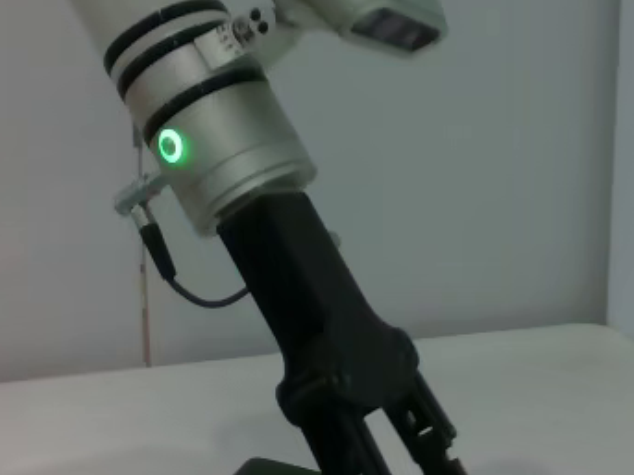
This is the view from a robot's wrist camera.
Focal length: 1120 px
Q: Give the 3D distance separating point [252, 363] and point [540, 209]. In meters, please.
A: 0.274 meters or so.
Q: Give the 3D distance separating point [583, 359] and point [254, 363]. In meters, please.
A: 0.260 meters or so.
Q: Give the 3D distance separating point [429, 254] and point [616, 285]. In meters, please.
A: 0.161 meters or so.
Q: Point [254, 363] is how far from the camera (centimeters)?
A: 87.0 centimeters or so.
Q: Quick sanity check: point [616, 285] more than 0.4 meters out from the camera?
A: yes
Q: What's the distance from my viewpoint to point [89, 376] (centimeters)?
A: 84.1 centimeters from the camera.
